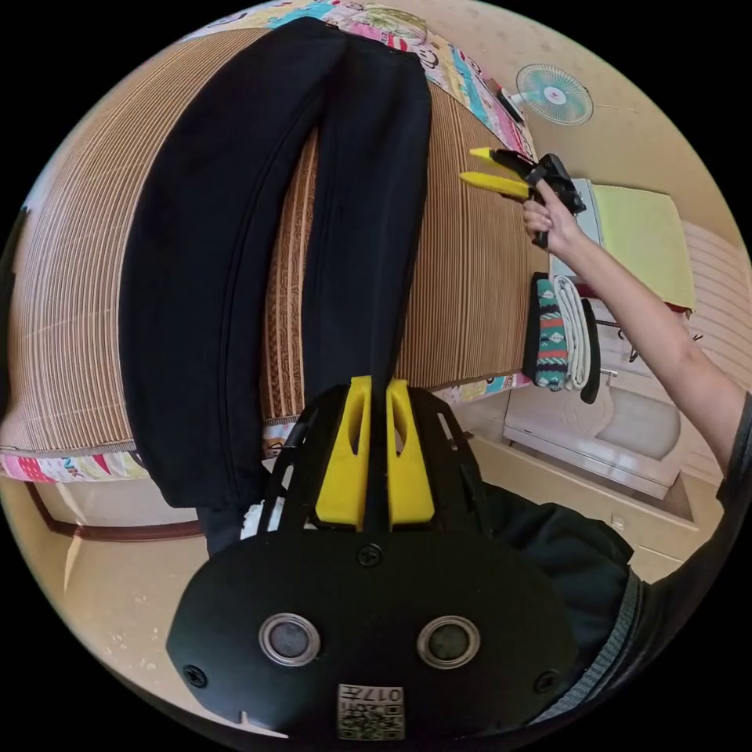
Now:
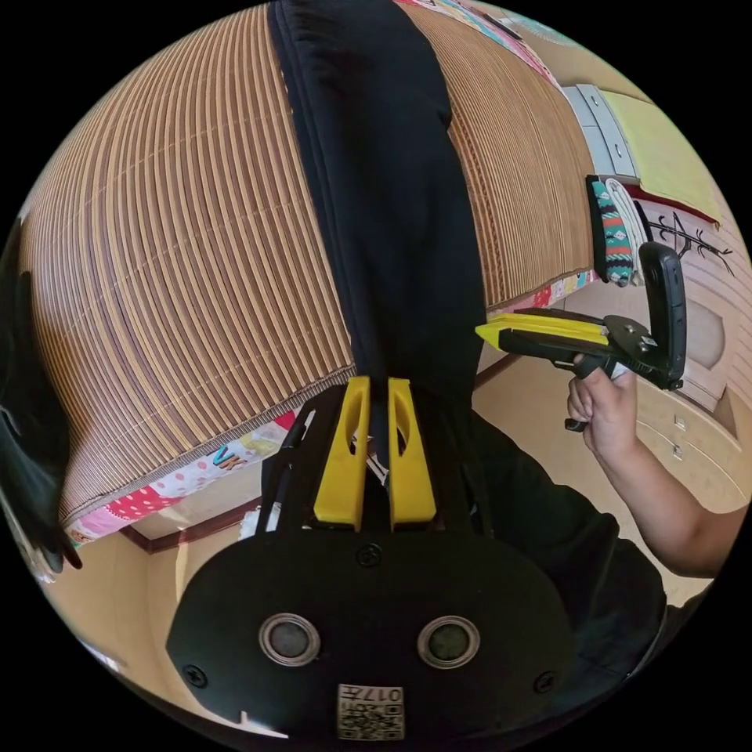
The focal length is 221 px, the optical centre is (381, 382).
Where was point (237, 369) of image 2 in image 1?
[101, 400]
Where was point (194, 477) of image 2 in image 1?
[72, 466]
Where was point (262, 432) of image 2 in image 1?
[112, 454]
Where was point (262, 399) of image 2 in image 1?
[112, 429]
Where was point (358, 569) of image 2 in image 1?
on the gripper
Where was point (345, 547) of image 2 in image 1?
on the gripper
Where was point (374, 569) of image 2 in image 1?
on the gripper
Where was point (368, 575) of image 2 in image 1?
on the gripper
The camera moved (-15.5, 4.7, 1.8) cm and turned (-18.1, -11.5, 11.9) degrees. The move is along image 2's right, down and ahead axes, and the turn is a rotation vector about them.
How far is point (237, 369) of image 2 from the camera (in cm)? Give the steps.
In image 1: (101, 400)
Lens distortion: too large to triangulate
Estimated depth ≈ 16.9 cm
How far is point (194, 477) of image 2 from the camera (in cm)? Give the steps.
In image 1: (72, 466)
Lens distortion: too large to triangulate
Estimated depth ≈ 18.1 cm
